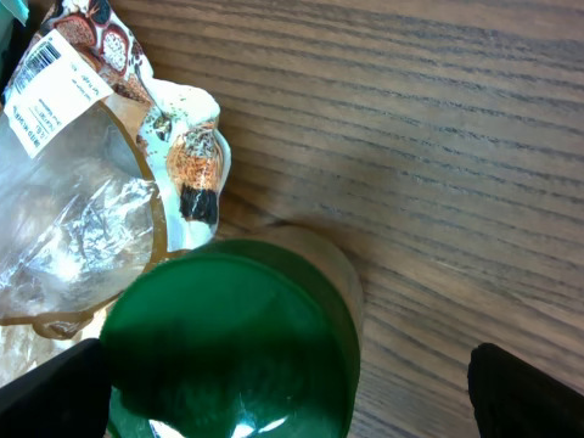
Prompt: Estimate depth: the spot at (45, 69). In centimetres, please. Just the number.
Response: 16.0

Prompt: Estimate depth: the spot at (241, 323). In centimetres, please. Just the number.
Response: 8.7

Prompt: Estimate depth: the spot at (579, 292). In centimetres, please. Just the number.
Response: 15.4

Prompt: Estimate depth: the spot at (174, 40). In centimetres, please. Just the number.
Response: 18.0

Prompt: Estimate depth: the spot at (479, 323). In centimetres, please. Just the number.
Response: 16.1

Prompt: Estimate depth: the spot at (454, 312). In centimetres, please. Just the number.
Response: 16.3

